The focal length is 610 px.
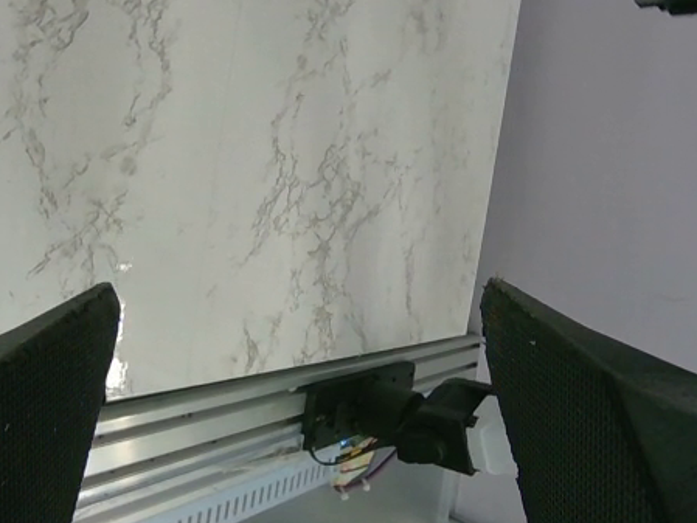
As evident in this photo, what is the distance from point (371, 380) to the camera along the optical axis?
678 millimetres

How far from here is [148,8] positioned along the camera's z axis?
390 mm

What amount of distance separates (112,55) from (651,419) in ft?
1.259

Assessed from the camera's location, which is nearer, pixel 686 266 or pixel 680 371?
pixel 680 371

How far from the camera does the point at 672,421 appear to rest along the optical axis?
7.7cm

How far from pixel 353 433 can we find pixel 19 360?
1.958 feet

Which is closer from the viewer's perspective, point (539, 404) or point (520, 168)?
point (539, 404)

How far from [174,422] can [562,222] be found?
1.993 feet

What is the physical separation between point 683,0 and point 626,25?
60.0cm

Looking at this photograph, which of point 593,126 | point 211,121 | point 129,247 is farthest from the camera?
point 593,126

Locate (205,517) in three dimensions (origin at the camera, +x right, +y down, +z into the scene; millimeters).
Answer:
(-124, 220, 528)

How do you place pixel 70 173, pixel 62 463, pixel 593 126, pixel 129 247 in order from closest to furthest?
pixel 62 463
pixel 70 173
pixel 129 247
pixel 593 126

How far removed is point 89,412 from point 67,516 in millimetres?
21

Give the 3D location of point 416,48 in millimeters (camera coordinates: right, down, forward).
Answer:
(75, -235, 662)

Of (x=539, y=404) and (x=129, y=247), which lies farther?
(x=129, y=247)

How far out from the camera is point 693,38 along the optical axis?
770 mm

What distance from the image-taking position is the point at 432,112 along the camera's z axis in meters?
0.711

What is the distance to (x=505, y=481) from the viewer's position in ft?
2.994

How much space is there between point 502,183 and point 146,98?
0.625 m

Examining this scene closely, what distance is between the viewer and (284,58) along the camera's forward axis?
50.1cm

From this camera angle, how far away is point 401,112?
0.659m

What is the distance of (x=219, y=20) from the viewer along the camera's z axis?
0.439 m

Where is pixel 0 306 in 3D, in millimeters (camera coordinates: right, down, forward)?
(-209, 27, 352)
